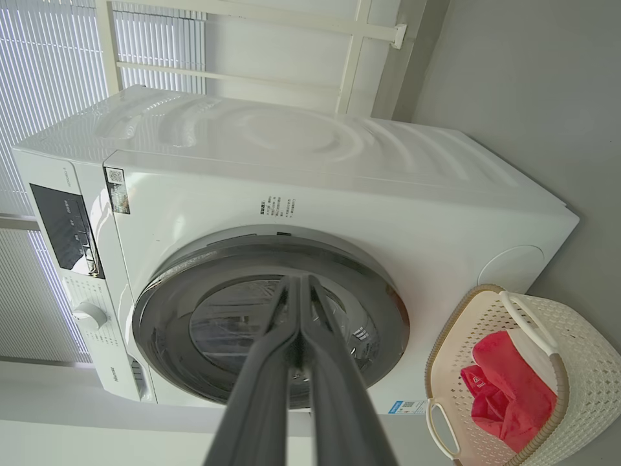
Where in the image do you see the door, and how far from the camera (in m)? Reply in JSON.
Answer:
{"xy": [161, 323], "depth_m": 0.495}

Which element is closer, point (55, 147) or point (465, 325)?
point (55, 147)

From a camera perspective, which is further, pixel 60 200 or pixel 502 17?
pixel 502 17

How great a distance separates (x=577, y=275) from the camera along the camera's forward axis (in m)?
0.484

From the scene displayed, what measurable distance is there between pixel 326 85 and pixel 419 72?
31.5cm

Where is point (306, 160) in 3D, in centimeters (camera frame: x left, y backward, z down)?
(0.8, -47.0, -10.8)

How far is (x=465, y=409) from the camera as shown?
567mm

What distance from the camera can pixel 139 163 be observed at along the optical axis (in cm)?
38.6

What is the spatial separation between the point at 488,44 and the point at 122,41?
107.6cm

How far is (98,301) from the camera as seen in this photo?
51.7cm

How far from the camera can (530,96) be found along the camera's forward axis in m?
0.614

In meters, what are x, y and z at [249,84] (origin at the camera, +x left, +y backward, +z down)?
(0.220, -1.092, -0.525)

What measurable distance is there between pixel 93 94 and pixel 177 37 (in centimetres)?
36.9

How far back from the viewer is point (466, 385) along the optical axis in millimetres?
563

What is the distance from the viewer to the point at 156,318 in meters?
0.483

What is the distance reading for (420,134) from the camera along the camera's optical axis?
0.663 metres

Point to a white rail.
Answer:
(262,13)

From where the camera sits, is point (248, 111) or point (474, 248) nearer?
point (474, 248)

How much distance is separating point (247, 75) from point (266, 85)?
0.242 feet
